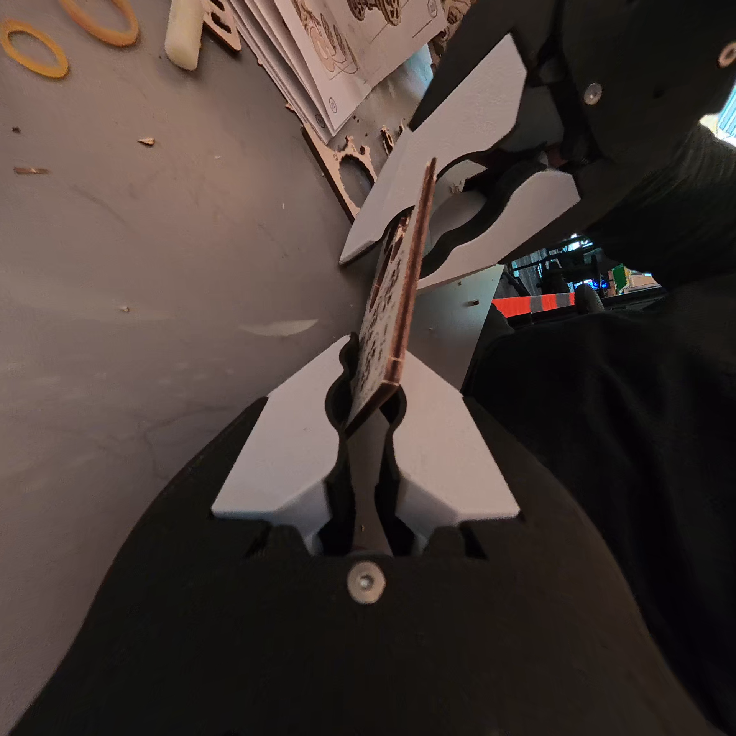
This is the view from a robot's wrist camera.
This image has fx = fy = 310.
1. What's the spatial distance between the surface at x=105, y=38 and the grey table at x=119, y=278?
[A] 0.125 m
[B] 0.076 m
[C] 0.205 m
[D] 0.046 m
[B] 0.076 m
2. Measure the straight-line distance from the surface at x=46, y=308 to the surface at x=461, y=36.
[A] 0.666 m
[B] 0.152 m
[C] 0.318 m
[B] 0.152 m
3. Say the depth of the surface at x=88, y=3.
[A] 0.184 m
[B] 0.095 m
[B] 0.095 m
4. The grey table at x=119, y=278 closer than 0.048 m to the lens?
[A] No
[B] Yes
[A] No
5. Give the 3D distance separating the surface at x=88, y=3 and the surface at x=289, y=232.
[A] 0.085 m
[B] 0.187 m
[A] 0.085 m
